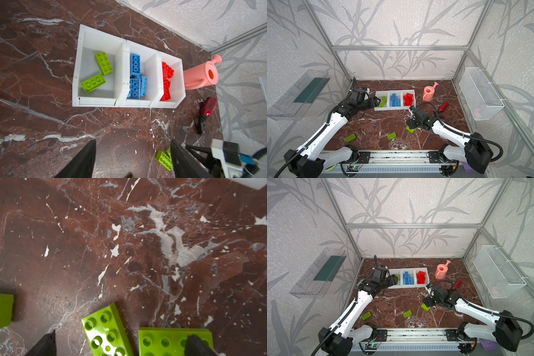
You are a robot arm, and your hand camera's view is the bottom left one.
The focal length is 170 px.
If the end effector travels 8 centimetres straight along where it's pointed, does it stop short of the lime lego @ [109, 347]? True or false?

false

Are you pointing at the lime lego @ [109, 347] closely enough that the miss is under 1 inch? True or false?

false

